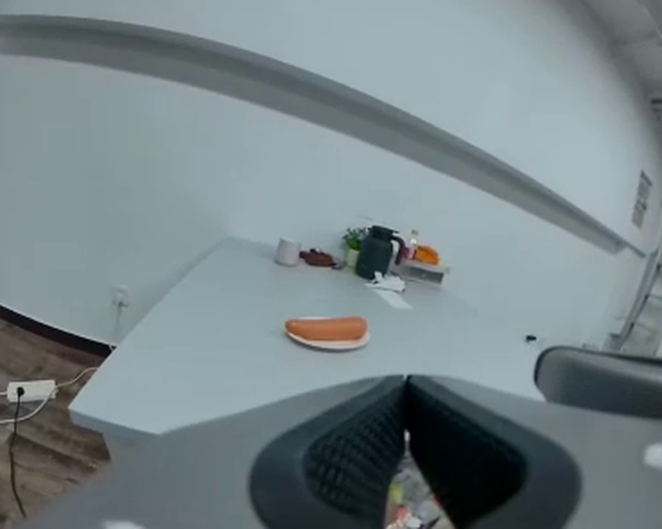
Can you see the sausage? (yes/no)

yes

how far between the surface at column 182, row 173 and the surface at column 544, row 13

218 cm

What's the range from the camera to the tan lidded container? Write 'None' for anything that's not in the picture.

None

